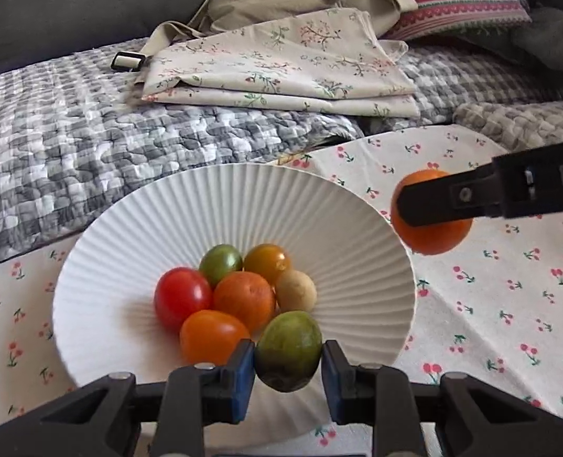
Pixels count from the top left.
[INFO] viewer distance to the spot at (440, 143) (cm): 38.3
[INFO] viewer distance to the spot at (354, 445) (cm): 18.0
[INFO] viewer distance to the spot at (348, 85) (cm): 41.5
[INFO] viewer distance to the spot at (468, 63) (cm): 53.7
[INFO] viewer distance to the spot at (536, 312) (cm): 23.9
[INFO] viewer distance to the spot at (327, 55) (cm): 48.0
